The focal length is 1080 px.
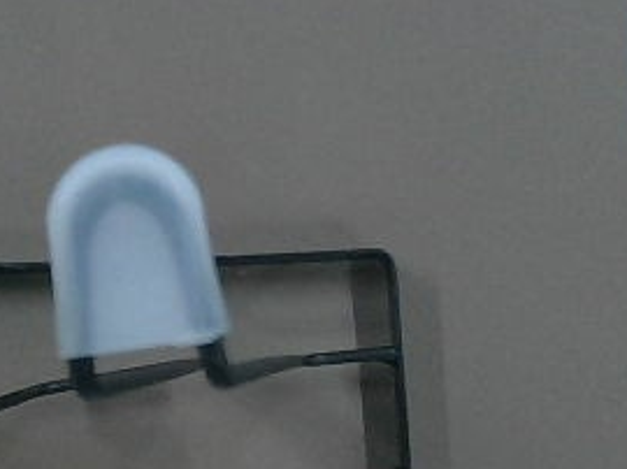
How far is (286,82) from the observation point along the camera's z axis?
0.296 metres

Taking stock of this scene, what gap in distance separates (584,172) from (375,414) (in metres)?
0.083

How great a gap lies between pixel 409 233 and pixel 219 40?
2.86 inches

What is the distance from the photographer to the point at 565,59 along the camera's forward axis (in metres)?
0.298

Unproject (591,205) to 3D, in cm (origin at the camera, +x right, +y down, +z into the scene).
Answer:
(7.1, -0.7, 29.3)

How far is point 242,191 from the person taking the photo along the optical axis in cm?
29.1

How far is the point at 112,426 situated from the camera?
28.2 cm

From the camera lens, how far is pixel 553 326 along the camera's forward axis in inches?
11.38

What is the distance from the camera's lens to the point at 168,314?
130 millimetres

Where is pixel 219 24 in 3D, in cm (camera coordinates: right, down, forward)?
(-2.6, -5.6, 29.7)

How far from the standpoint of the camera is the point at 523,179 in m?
0.294

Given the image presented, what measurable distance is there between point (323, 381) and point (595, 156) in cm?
9.1

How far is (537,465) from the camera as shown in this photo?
0.932ft

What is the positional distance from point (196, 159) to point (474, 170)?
7.3 centimetres

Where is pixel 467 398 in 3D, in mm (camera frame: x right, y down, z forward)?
(40, 43, 286)

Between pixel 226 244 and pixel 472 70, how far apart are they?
7.9cm

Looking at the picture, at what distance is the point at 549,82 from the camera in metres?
0.297

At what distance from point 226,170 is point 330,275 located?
40 millimetres
